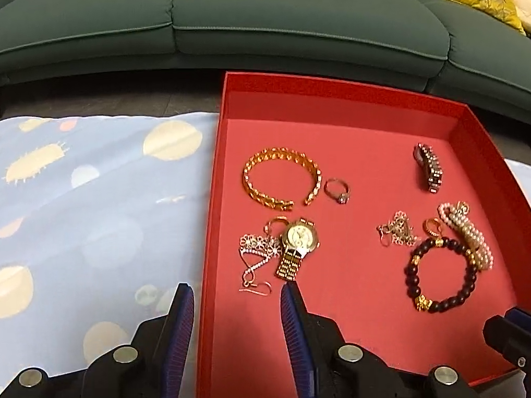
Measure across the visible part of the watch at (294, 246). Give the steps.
True size ≈ 4.0 cm
Endpoints: (275, 273), (313, 222)
Size in pixels = √((313 − 275)² + (273 − 222)²) = 64 px
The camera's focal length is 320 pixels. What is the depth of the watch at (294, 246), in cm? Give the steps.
Distance from the camera = focal length × true size ÷ size in pixels = 320 × 4.0 ÷ 64 = 20.0 cm
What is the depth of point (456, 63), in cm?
64.0
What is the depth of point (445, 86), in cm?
73.3
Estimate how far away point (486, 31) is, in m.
0.636
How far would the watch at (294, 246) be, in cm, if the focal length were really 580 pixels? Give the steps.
Distance from the camera = focal length × true size ÷ size in pixels = 580 × 4.0 ÷ 64 = 36.2 cm
